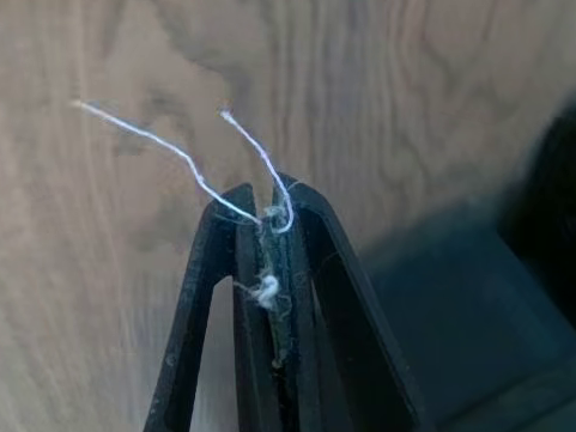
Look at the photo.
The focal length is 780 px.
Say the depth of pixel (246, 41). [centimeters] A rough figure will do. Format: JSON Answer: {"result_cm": 39}
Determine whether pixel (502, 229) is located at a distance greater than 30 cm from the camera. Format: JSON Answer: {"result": true}
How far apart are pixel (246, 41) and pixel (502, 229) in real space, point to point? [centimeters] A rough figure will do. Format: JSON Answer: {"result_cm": 29}
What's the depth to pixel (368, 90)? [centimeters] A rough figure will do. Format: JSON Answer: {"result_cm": 45}
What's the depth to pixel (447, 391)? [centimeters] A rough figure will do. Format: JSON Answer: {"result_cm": 45}
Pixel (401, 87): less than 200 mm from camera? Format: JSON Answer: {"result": false}
